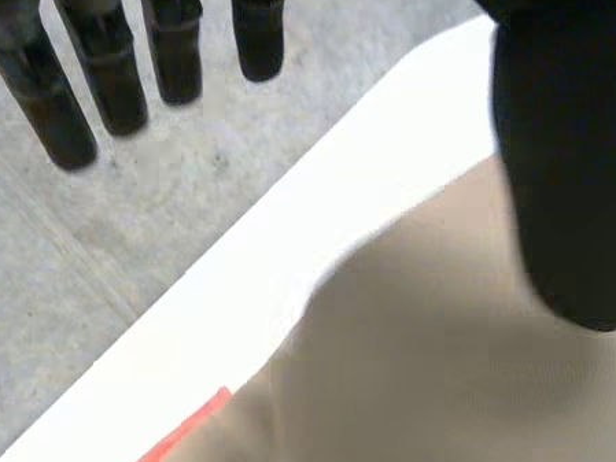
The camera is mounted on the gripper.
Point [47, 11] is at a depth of 569 mm.
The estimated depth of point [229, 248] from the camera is 623 mm.
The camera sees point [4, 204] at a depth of 534 mm.
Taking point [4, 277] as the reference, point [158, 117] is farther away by 115 mm.
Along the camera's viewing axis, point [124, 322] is 601 mm out.
